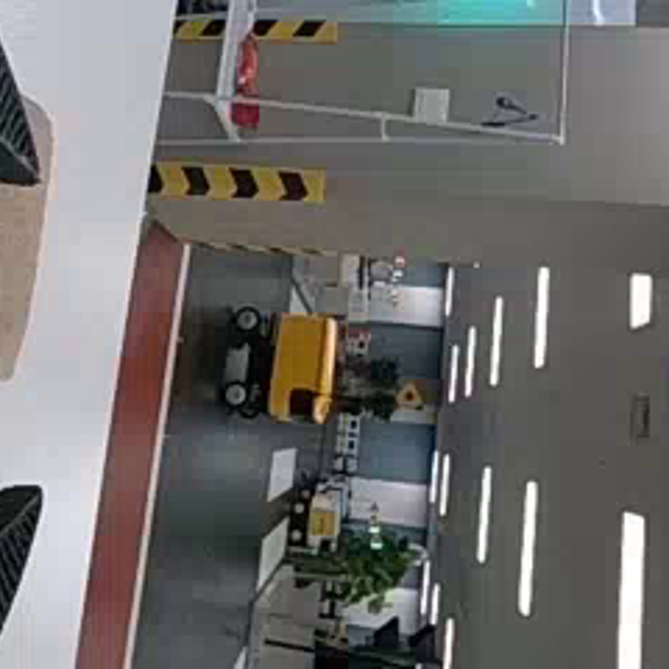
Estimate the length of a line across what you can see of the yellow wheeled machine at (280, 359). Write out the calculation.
Real span ≈ 71.8 cm
Opposite edges: (275, 416), (285, 317)
Apparent span = √((285 − 275)² + (416 − 317)²) = 100 px
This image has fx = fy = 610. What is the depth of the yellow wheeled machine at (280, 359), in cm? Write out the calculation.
Distance = focal length × real span / apparent span = 610 × 71.8 / 100 = 438.0 cm
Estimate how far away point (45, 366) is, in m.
0.49
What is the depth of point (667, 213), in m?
2.10
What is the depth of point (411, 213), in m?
2.37
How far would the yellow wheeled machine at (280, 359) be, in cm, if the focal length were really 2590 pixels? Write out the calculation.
Distance = focal length × real span / apparent span = 2590 × 71.8 / 100 = 1859.6 cm
